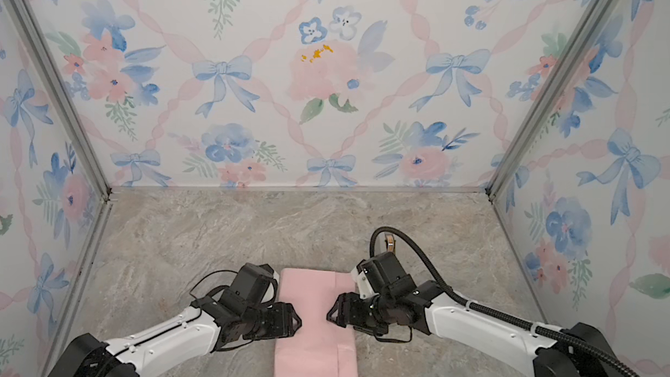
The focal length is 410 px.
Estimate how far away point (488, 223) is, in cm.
117.4
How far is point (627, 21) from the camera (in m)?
0.821
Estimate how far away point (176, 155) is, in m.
1.188
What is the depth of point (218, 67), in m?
0.990
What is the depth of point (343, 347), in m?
0.843
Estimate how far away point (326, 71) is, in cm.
100.3
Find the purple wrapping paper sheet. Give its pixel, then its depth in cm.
(321, 357), 83.7 cm
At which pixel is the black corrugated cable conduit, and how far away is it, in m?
(466, 300), 0.591 m
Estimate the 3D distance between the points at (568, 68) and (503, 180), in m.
0.357
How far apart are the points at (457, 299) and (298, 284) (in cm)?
40.5
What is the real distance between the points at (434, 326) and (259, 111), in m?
0.715
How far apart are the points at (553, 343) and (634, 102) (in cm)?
62.0
